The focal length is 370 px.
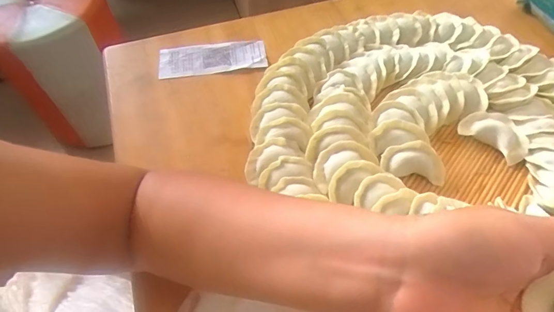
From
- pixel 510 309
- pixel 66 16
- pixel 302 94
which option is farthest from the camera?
pixel 66 16

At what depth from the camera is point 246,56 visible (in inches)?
19.26

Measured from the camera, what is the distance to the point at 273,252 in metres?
0.210

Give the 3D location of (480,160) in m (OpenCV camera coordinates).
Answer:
(0.215, 0.005, 0.391)

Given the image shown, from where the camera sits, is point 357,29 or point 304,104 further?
point 357,29

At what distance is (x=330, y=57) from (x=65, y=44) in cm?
73.6

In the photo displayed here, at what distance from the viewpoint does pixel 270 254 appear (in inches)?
8.30

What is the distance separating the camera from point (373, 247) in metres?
0.177

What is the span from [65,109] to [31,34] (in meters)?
0.205

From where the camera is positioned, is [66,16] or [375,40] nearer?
[375,40]

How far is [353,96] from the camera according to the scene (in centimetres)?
39.4

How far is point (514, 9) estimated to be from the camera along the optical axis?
0.548 metres

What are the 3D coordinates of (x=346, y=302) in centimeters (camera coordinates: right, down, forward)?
(3.5, 7.3, 18.4)

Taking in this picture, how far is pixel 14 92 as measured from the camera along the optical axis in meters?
0.900

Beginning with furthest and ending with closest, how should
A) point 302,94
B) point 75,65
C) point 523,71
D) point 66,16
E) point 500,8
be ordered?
point 75,65, point 66,16, point 500,8, point 523,71, point 302,94

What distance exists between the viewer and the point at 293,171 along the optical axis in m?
0.359

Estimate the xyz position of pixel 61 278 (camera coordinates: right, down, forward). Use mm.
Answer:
(-288, 163, 493)

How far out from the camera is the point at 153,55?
0.496 meters

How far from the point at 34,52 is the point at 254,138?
0.828 meters

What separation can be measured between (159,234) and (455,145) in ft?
1.031

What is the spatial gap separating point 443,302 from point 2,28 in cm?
114.6

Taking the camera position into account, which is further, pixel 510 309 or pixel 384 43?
pixel 384 43

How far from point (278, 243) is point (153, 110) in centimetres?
28.9
